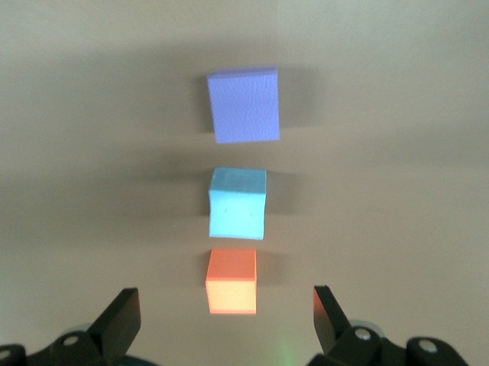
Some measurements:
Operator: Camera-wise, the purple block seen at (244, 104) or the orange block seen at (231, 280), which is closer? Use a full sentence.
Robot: Looking at the purple block seen at (244, 104) and the orange block seen at (231, 280), the camera sits closer to the purple block.
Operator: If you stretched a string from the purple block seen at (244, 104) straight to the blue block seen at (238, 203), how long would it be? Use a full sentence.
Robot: As the crow flies, the purple block seen at (244, 104) to the blue block seen at (238, 203) is 10.6cm.
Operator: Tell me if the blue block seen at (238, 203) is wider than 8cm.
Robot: nope
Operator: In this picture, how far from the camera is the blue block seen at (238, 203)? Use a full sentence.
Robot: Measured from the camera, the blue block seen at (238, 203) is 31.7cm away.
